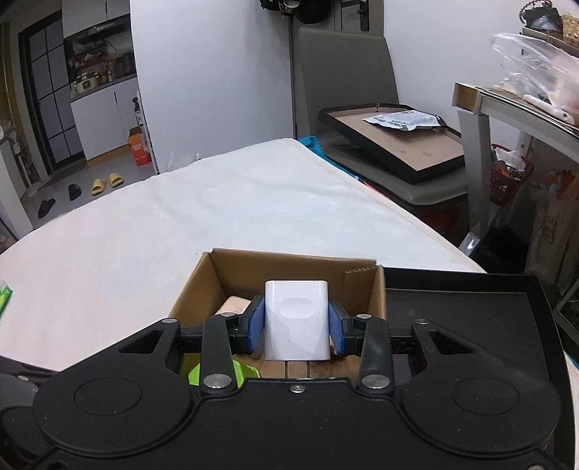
Looking at this photo, what's the depth of the black tray at (463, 300)?

The distance from the camera to the black tray at (463, 300) is 28.1 cm.

What's the camera depth reading for the black-framed board at (394, 141)?

The black-framed board at (394, 141) appears at a camera distance of 66.6 cm.

Tell me the distance from the viewpoint to the spot at pixel (367, 85).

From the viewpoint of this photo, the spot at pixel (367, 85) is 79.9 cm away.

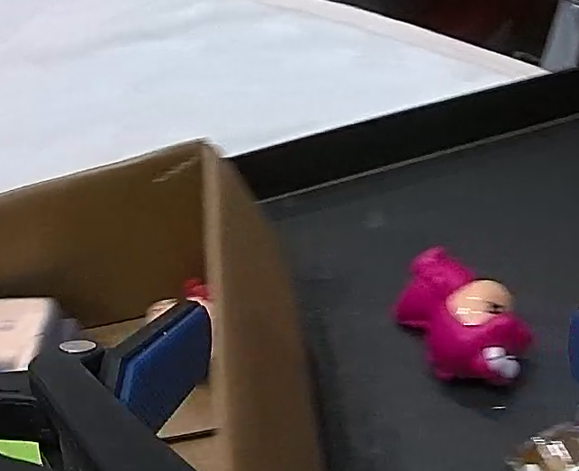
Looking at this photo, what's the depth of the black tray at (549, 204)?

The distance from the camera to the black tray at (549, 204) is 31.1 cm.

What's the camera depth reading for the pink plush-like figurine at (459, 321)?

The pink plush-like figurine at (459, 321) appears at a camera distance of 25.7 cm.

Tell me the distance from the viewpoint to the spot at pixel (565, 219).

From the viewpoint of this photo, the spot at pixel (565, 219) is 30.3 cm away.

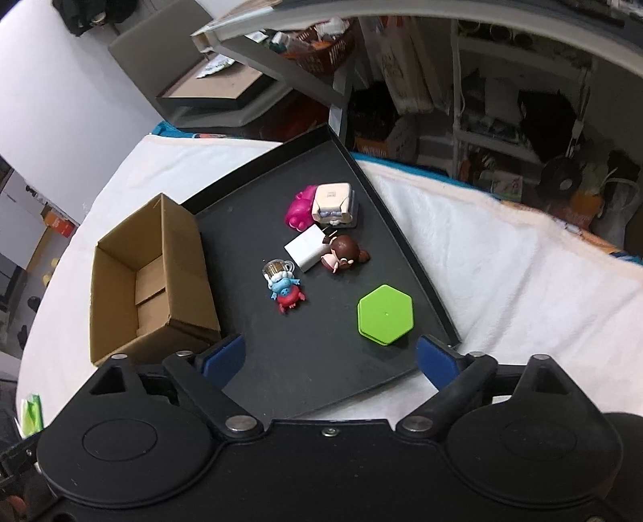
Looking at this photo, what's the depth of the black tray at (321, 348)?

The distance from the camera to the black tray at (321, 348) is 30.5 cm.

What's the camera depth reading for the spot at pixel (103, 285)?

The spot at pixel (103, 285) appears at a camera distance of 34.5 cm.

Tell me the distance from the viewpoint to the spot at pixel (196, 112).

From the viewpoint of this photo, the spot at pixel (196, 112) is 72.9 cm away.

